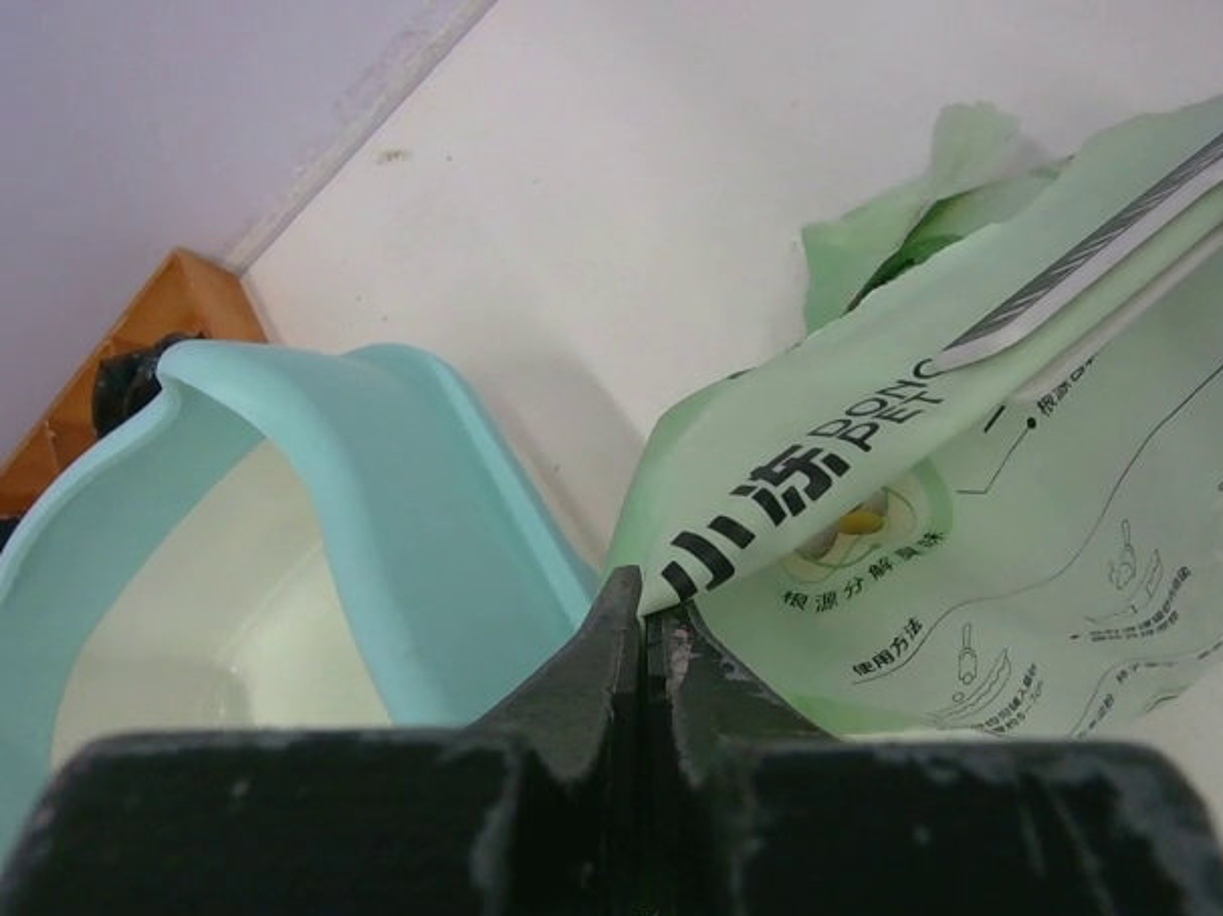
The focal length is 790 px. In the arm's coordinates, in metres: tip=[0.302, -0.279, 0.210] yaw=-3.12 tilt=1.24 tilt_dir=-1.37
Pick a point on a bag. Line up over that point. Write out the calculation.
Bag: pixel (1016, 543)
Where the gripper would land: (875, 663)
Offset right in the picture ≈ 0.063 m
Offset up in the picture ≈ 0.008 m
Picture right, in the arm's axes = (cos(yaw), sin(yaw)) = (cos(-3.12), sin(-3.12)) = (-1.000, -0.022)
Picture up, in the arm's axes = (-sin(yaw), cos(yaw)) = (0.022, -1.000)
Move = offset right · picture right + offset up · picture up = 0.063 · (-1.000, -0.022) + 0.008 · (0.022, -1.000) = (-0.063, -0.009) m
New position = tip + move = (0.302, -0.279) + (-0.063, -0.009) = (0.239, -0.288) m
Length of the move = √((-0.063)² + (-0.009)²) = 0.064 m
Lined up before moving (within 0.02 m)? 0.064 ≥ 0.02, so no
